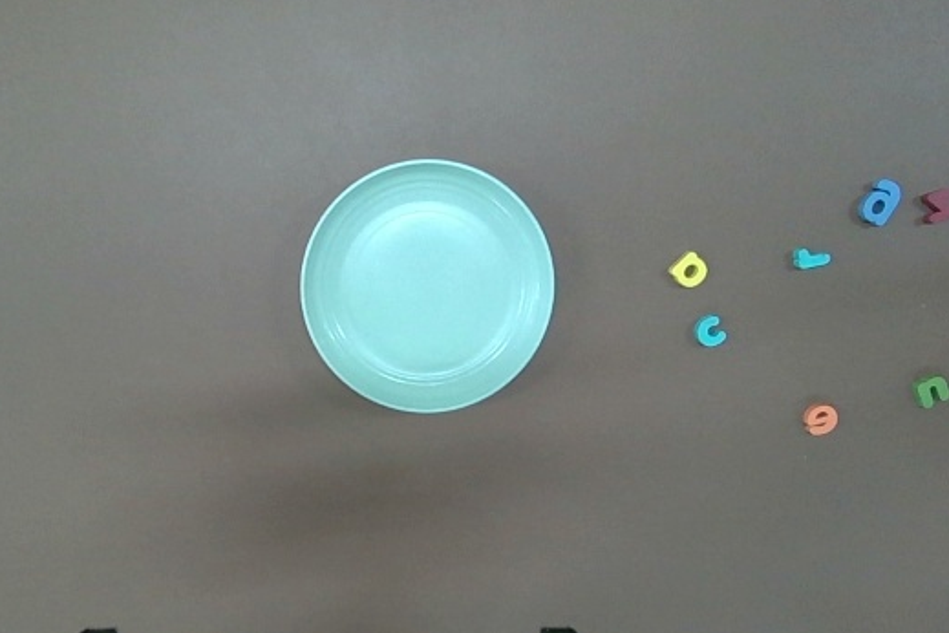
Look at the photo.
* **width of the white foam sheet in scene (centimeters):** No white foam sheet in this image.
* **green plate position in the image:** <428, 288>
